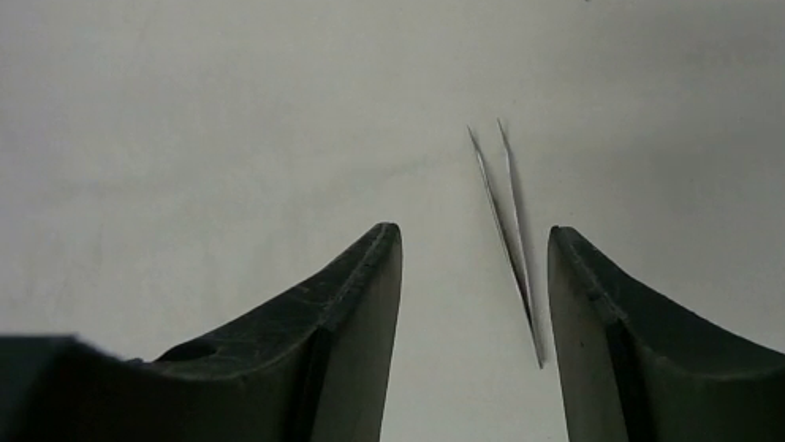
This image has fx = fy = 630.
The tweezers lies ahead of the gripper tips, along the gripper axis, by 0.068 m.
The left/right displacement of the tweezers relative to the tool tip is 0.020 m to the right.
